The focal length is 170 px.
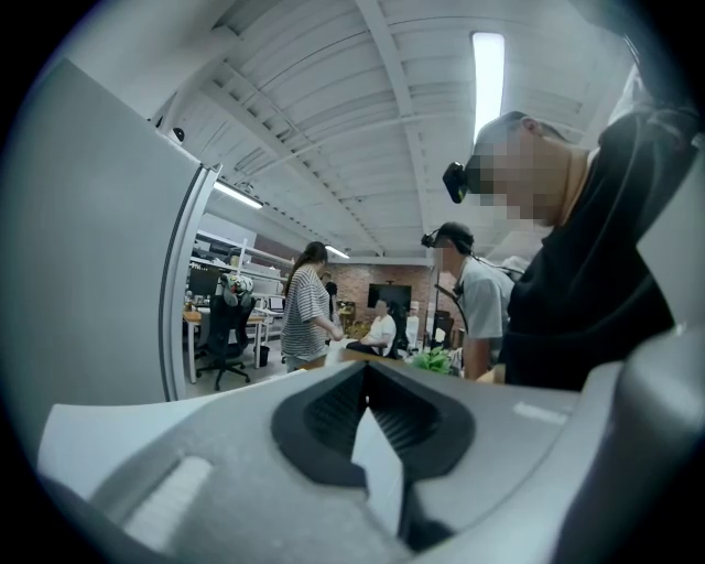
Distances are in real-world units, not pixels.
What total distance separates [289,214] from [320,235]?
1.081 meters

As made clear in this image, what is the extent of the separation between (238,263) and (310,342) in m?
2.010

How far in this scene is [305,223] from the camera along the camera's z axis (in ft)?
11.778

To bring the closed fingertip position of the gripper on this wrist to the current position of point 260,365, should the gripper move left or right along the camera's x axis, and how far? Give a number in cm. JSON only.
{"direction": "left", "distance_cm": 120.3}

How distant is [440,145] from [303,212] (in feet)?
8.611

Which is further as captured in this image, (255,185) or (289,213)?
(289,213)

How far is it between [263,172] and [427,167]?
89.13 inches

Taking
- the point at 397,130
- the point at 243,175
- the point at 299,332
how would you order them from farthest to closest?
1. the point at 243,175
2. the point at 397,130
3. the point at 299,332

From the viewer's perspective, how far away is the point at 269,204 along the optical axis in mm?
2863

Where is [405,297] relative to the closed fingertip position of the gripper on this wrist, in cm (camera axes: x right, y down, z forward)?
(114.7, 40.5, 389.3)

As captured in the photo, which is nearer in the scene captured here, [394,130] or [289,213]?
[394,130]

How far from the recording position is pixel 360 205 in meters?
2.839

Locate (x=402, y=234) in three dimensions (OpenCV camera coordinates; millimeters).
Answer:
(985, -1032, 3632)

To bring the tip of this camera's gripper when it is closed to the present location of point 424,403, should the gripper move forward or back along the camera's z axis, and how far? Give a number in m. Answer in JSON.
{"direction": "back", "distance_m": 0.052}

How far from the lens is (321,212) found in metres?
3.057

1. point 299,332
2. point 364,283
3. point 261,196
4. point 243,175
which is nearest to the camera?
point 299,332

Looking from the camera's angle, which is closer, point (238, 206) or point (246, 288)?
point (246, 288)

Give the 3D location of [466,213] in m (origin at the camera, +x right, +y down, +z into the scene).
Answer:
(1.841, -1.141, 2.455)

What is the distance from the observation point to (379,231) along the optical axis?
367.3cm

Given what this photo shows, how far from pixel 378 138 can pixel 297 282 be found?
1741 mm

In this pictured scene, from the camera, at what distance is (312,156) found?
1.823 meters

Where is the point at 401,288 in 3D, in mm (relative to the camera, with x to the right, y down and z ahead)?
(1061, 216, 4082)

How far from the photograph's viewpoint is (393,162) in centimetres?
181.4

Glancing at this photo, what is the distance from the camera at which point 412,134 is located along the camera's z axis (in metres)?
1.271

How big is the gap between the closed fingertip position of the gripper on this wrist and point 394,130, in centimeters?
206.4

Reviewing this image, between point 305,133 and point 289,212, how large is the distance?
191.9cm

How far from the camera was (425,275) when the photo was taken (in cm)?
403.0
